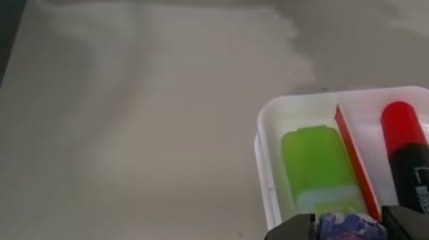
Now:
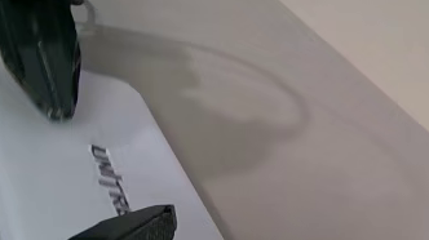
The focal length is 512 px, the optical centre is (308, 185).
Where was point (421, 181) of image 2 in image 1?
out of view
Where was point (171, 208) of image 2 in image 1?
on the gripper
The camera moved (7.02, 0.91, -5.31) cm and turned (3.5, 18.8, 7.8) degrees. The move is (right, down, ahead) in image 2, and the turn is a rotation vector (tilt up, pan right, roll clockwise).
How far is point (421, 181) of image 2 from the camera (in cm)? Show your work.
Match in image 1: out of view, so can't triangulate
Estimated depth ≈ 32.9 cm
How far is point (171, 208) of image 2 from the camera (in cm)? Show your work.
Match in image 1: it moves with the camera, so can't triangulate
Estimated depth ≈ 10.3 cm
